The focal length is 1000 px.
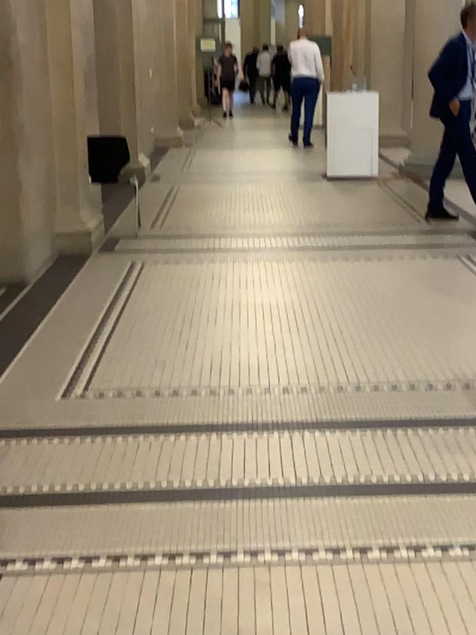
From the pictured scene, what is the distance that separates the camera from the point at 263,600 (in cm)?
278

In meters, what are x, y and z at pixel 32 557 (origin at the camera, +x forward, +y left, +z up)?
(3.04, 0.60, -0.71)

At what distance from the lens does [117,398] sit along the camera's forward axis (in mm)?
4372

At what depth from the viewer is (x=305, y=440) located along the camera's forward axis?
12.8 feet

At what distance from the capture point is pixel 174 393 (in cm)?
440

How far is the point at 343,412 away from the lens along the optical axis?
4.16m

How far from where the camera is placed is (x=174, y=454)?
378 centimetres

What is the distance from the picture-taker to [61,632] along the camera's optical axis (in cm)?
265

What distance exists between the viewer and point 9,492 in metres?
3.50

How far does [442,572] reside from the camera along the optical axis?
2908mm
